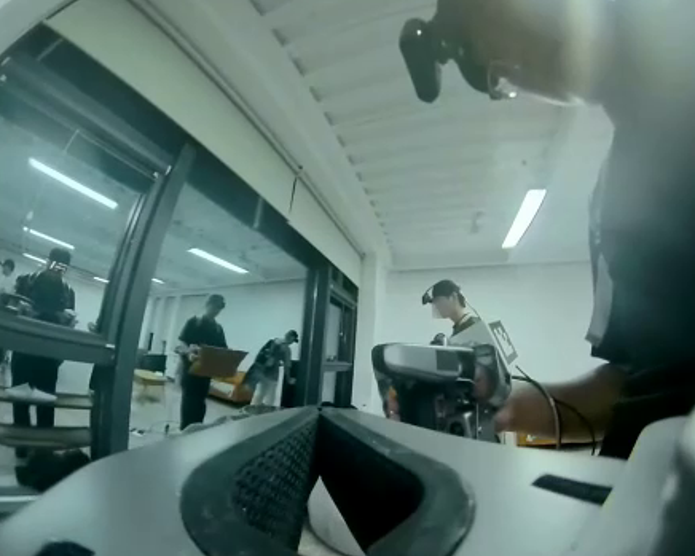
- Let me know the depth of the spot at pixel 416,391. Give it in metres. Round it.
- 0.23 metres
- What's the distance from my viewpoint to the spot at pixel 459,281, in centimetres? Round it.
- 365 centimetres
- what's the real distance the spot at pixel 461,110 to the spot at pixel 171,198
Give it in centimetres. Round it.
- 203 centimetres
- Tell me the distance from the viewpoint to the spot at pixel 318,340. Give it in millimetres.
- 2208 millimetres
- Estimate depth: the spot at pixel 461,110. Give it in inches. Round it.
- 63 inches
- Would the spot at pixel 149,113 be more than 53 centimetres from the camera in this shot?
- Yep
